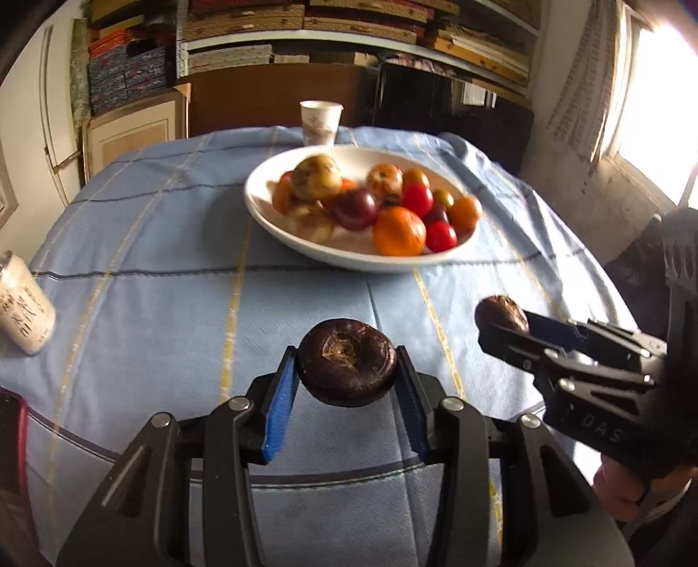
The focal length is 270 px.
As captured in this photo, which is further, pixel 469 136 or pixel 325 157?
pixel 469 136

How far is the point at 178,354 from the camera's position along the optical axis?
161 millimetres

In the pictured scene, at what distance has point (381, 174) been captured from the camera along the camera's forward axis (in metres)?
0.299

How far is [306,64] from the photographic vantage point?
878 millimetres

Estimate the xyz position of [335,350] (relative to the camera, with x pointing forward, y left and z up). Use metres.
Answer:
(0.110, 0.004, -0.026)

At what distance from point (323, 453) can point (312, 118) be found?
45.3 centimetres

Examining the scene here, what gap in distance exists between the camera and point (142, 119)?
2.570 ft

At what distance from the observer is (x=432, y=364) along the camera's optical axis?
183 millimetres

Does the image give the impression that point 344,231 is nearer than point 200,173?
Yes

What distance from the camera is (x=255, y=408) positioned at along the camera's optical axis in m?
0.077

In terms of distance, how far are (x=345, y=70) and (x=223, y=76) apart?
1.833 ft

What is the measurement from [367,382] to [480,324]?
3.61 inches

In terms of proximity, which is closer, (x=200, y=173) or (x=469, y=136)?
(x=200, y=173)

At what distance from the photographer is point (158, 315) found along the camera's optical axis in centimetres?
17.8

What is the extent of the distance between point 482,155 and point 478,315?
54.3cm

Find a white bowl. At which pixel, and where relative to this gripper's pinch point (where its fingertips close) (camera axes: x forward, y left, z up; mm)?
(279, 218), offset (122, 64, 103)

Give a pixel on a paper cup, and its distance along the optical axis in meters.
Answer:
[321, 122], 0.387 meters

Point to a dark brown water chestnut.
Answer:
[348,360]

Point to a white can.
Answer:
(24, 305)

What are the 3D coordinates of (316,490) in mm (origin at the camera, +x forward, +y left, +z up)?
(118, 16, -113)

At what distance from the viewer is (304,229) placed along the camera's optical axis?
218 mm

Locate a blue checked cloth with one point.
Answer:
(153, 271)
